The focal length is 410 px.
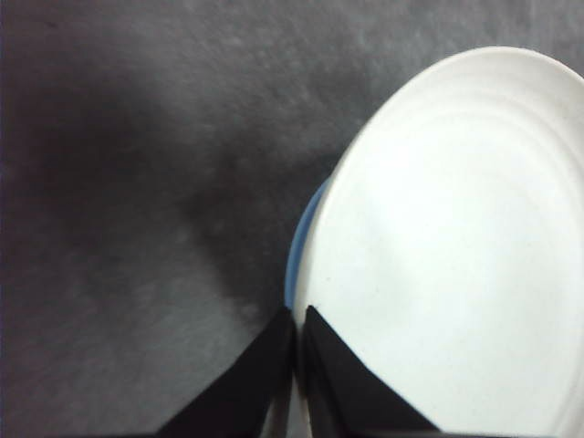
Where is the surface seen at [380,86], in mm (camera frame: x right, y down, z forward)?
(62, -103, 319)

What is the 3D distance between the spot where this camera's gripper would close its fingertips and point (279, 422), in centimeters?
3.2

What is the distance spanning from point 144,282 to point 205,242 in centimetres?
4.0

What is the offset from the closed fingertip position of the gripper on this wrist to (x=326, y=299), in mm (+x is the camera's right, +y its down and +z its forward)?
(8, -2, 21)

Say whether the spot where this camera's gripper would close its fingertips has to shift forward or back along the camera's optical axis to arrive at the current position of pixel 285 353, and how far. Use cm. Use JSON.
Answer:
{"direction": "back", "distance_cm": 2.6}

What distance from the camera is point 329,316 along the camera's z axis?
0.14 m

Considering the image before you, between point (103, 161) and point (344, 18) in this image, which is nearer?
point (103, 161)

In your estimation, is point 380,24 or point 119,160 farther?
point 380,24

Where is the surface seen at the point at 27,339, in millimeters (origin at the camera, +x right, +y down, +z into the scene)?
(-130, 58, 199)

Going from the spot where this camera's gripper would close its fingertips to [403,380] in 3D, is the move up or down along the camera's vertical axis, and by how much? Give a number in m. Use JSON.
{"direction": "down", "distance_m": 0.032}

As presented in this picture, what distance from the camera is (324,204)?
126 millimetres

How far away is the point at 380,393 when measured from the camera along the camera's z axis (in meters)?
0.08

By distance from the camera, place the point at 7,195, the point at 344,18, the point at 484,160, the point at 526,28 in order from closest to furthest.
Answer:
the point at 484,160 → the point at 7,195 → the point at 344,18 → the point at 526,28

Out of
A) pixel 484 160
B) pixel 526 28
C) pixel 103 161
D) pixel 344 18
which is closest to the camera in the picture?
pixel 484 160

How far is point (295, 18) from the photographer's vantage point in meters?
0.30

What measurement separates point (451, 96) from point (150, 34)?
190mm

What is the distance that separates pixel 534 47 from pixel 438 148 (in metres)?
0.32

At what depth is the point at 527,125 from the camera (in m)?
0.19

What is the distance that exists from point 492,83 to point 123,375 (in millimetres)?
218

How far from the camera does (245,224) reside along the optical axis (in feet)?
0.83

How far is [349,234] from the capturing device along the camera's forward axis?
0.15 meters

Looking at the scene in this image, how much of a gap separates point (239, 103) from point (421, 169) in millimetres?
147

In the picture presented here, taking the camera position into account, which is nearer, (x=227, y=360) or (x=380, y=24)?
(x=227, y=360)

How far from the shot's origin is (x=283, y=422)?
103 mm

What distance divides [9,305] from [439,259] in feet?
0.66

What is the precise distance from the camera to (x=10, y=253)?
0.671 ft

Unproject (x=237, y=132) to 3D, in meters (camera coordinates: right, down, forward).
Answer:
(-0.039, -0.056, 0.265)
